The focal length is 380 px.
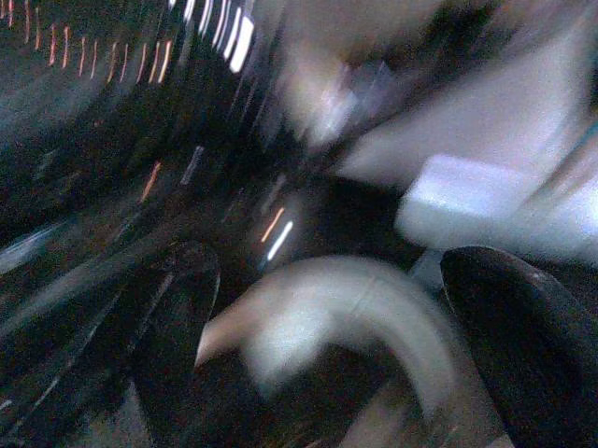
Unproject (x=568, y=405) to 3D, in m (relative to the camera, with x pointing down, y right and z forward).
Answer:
(0.029, 0.043, 0.061)

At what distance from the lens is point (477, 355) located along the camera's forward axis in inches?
3.38

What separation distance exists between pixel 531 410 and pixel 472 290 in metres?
0.03

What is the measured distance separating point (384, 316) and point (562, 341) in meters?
0.37

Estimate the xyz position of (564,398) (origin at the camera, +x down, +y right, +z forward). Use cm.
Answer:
(2.8, 4.3, 6.1)

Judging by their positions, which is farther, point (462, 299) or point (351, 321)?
point (351, 321)

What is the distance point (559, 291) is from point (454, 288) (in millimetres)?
28

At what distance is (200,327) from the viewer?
0.293ft

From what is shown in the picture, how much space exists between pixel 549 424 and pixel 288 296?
15.28 inches

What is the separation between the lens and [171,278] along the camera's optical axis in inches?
3.00

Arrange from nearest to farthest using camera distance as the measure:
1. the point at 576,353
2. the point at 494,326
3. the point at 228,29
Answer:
the point at 576,353 < the point at 494,326 < the point at 228,29

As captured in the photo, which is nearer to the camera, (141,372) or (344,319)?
(141,372)

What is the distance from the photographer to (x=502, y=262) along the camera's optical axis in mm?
82

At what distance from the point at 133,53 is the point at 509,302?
49.4 centimetres

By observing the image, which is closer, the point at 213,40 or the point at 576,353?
the point at 576,353

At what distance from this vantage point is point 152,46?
44.1 cm

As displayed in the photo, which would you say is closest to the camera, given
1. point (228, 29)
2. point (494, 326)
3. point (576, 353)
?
point (576, 353)

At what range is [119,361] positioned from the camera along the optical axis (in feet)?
0.19

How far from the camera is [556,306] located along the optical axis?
6.6 cm

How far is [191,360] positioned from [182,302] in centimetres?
1.3

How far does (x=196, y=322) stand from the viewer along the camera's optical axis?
85 millimetres

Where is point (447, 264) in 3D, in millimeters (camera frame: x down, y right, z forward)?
(11, 38, 100)

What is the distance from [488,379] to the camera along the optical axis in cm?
8.1
